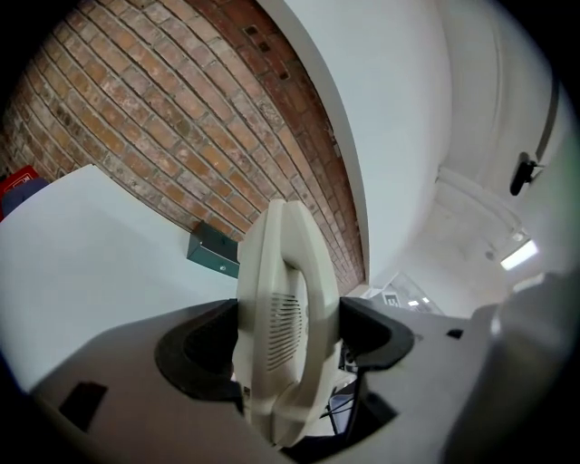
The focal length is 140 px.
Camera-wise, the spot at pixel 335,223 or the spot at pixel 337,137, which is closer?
The spot at pixel 337,137
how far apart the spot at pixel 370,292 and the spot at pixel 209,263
Around 3002 mm
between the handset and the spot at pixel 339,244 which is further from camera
The spot at pixel 339,244
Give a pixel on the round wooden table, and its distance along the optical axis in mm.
Not in frame
